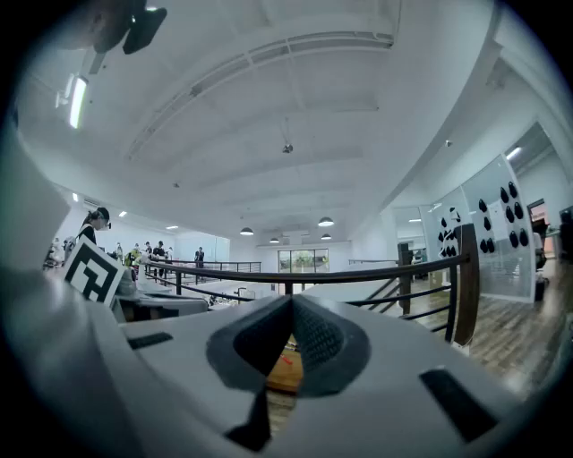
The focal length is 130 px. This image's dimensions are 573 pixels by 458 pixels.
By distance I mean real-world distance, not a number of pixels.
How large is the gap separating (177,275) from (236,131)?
281.5 centimetres

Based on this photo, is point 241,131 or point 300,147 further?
point 300,147

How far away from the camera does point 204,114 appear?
1.820m

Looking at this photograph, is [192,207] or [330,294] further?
[192,207]

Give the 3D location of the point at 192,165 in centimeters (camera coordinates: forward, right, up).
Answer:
(296.1, -269.6, 170.2)

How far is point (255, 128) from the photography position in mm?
2348

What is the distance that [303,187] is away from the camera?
4.348m

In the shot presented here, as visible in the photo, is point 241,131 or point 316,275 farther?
point 241,131

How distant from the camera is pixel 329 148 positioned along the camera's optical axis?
116.46 inches

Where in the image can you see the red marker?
[286,360]

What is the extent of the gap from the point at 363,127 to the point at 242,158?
2948 mm

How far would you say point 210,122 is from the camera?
202.7 centimetres

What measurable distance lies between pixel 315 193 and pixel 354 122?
265.0 cm

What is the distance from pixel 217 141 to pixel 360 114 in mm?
3089

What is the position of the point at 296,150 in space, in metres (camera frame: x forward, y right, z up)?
(3.017, 0.104, 1.882)

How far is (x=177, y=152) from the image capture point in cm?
249.4

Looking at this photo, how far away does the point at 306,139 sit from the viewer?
8.853 ft

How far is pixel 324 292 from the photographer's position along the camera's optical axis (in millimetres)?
2179
